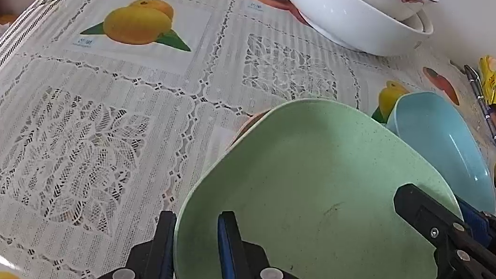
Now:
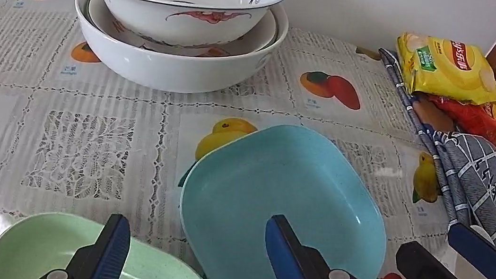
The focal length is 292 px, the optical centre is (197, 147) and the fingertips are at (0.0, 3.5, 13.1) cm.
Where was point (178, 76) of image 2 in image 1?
[374, 34]
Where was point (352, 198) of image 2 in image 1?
[471, 163]
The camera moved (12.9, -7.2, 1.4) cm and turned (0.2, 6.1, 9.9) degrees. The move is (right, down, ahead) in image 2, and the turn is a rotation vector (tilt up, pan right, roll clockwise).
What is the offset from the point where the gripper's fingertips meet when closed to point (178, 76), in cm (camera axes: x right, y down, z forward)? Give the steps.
Match in image 1: (374, 34)
Lens distortion: too large to triangulate
Depth ≈ 21.0 cm
Right of the camera = (x - centre x) × depth / focal length = (178 - 197) × 21.0 / 292 = -1.4 cm
Down from the camera = (y - centre y) × depth / focal length = (76 - 147) × 21.0 / 292 = -5.1 cm
From the fingertips = (right, down, depth) - fingertips = (-1.4, -5.1, 21.0) - (0.0, 3.5, 13.1) = (-1.4, -8.6, 7.9) cm
Between the fingers? no
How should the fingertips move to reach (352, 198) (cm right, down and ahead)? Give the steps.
Match in image 1: (471, 163)
Lens distortion: too large to triangulate
Depth ≈ 20.7 cm
Right of the camera ≈ 12.3 cm
Down from the camera ≈ 4.1 cm
From the fingertips = (right, down, depth) - fingertips = (12.3, 4.1, 20.7) - (0.0, 3.5, 13.1) = (12.3, 0.6, 7.6) cm
Between the fingers? no
